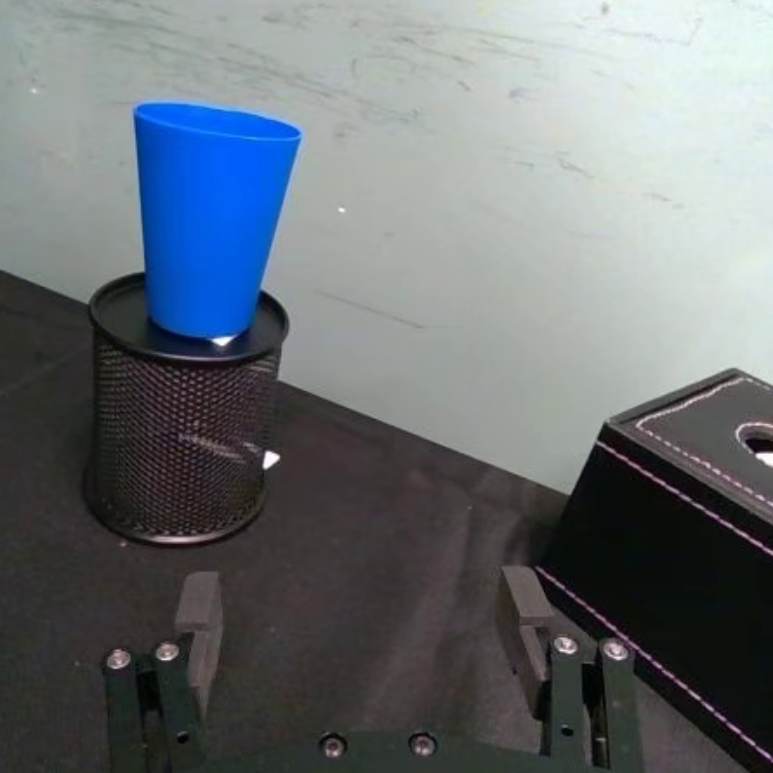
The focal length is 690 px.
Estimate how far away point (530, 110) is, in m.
0.554
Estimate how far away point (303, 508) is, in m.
0.341
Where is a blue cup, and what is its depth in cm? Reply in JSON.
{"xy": [212, 165], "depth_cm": 23.3}
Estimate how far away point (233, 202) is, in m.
0.243
